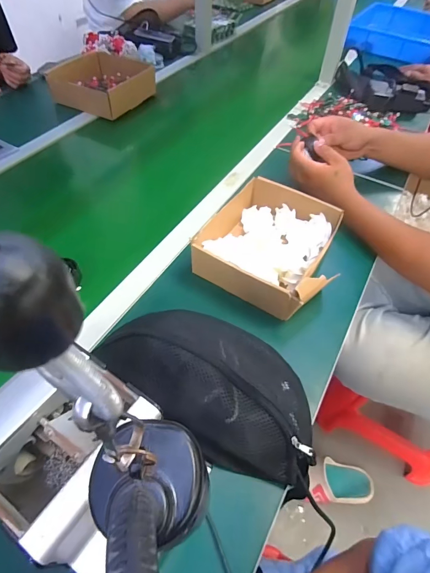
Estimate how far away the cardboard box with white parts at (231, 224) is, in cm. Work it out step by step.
Endpoints: (213, 215), (335, 278)
Physical size ≈ 22.7 cm
Size in the image = √((335 − 213)² + (278 − 215)²) = 137 px
Focal length ≈ 340 px
Depth = focal length × physical size / size in the image = 340 × 22.7 / 137 = 56.3 cm
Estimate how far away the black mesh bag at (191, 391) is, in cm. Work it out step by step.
Endpoints: (119, 327), (305, 498)
Physical size ≈ 31.2 cm
Size in the image = √((305 − 119)² + (498 − 327)²) = 253 px
Depth = focal length × physical size / size in the image = 340 × 31.2 / 253 = 41.9 cm
